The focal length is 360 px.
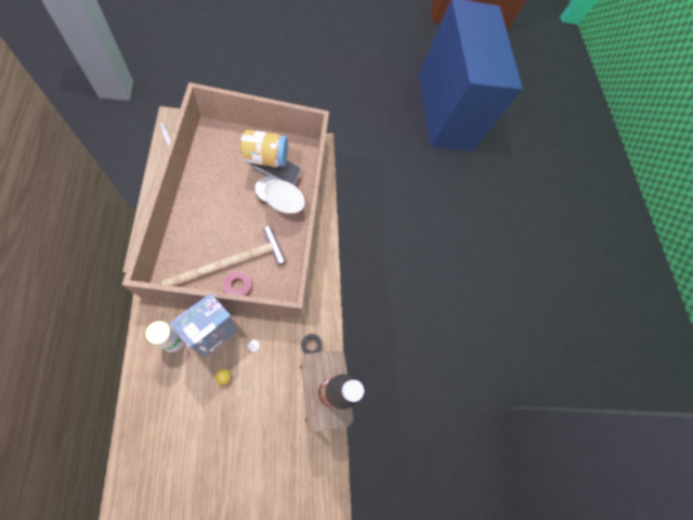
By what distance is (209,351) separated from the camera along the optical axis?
2.894 ft

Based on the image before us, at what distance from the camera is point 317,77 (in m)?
2.290

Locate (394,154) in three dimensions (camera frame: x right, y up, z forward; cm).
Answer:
(29.1, 63.7, 218.9)

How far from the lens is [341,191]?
79.99 inches

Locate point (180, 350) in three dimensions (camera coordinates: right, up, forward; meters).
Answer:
(-0.408, -0.222, 0.891)

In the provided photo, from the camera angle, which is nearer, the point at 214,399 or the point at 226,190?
the point at 214,399

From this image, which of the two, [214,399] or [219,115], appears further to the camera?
[219,115]

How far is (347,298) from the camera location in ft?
5.972

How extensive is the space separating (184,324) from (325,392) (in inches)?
12.71

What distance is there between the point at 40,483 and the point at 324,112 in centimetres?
132.8

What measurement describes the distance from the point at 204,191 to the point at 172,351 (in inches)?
17.80

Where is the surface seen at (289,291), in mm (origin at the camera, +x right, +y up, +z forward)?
(-155, -87, 988)

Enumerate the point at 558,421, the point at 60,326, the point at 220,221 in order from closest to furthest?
the point at 220,221, the point at 60,326, the point at 558,421

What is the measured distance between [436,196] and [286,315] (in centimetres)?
146.5

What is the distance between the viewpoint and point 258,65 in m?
2.236

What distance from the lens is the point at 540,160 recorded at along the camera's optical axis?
2388 millimetres

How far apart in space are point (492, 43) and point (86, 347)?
2.305m

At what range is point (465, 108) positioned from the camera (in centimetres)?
195.3

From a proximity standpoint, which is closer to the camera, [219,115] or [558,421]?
[219,115]

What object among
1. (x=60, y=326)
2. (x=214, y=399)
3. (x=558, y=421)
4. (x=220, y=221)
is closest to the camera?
(x=214, y=399)

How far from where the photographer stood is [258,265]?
99.7 cm

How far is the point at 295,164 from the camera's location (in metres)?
1.132

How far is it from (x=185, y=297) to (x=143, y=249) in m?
0.150
